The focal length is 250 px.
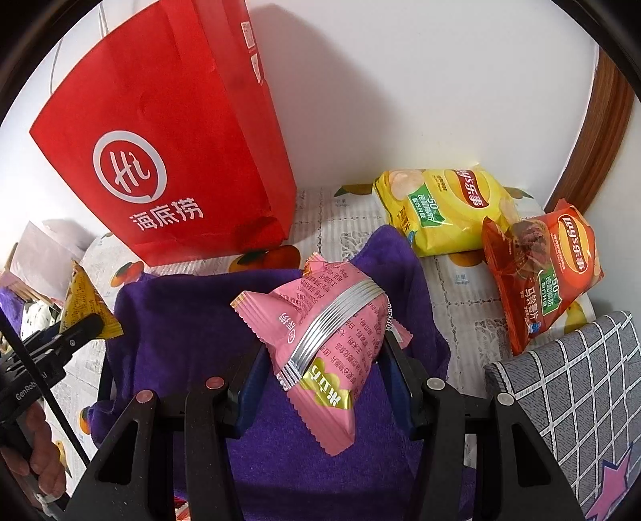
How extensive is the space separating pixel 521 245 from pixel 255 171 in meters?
0.235

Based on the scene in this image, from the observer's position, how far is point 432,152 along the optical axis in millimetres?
273

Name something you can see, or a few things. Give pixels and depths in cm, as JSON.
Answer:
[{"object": "white wall", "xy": [421, 80], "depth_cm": 19.2}, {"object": "tall red paper bag", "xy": [168, 160], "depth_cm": 15.0}]

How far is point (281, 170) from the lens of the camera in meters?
0.248

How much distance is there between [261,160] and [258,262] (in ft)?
0.392

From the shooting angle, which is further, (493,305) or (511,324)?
(493,305)

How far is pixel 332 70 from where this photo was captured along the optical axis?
0.190 m

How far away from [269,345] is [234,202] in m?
0.146

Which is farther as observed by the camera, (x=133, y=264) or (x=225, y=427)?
(x=133, y=264)

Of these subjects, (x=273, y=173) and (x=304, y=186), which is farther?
(x=304, y=186)

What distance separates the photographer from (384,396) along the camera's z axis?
172 millimetres

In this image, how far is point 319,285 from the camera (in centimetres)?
10.7

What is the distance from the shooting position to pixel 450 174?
22.8 centimetres

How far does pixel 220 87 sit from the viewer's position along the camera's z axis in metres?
0.111

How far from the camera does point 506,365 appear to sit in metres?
0.148

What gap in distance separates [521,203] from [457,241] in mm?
191

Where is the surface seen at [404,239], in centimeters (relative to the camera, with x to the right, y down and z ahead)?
(6.7, -2.8, 19.8)

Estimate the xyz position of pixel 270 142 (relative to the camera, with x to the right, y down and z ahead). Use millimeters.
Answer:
(-51, -125, 209)
